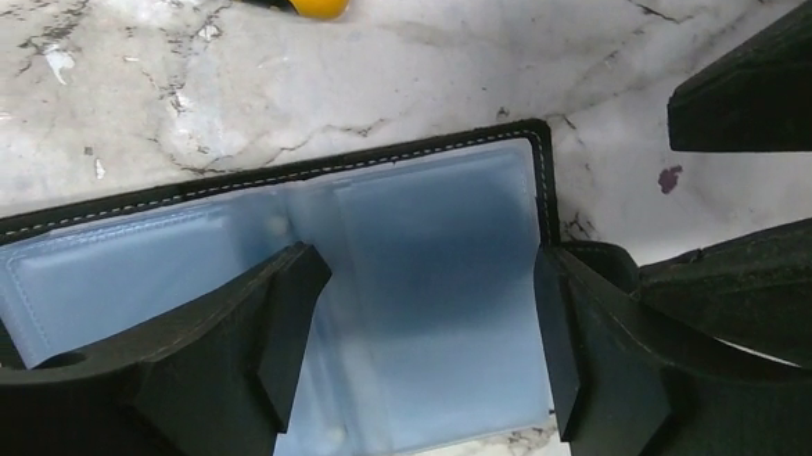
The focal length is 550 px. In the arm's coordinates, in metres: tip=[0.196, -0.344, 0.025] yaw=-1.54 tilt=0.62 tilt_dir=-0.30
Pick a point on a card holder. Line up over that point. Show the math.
Card holder: pixel (416, 254)
Where the gripper would land: (416, 244)
Error right in the picture ≈ 0.000 m
Error up in the picture ≈ -0.003 m
Picture right, in the arm's axes = (cos(yaw), sin(yaw)) = (cos(-1.54), sin(-1.54)) = (0.031, -1.000)
Picture up, in the arm's axes = (-sin(yaw), cos(yaw)) = (1.000, 0.031)
Move = error right × picture right + error up × picture up = 0.000 × (0.031, -1.000) + (-0.003) × (1.000, 0.031) = (-0.003, 0.000) m
Target = tip + move = (0.196, -0.344) + (-0.003, 0.000) = (0.193, -0.344) m
Distance to move = √((-0.003)² + 0.000²) = 0.003 m
Lined up before moving (within 0.02 m)? 0.003 < 0.02, so yes
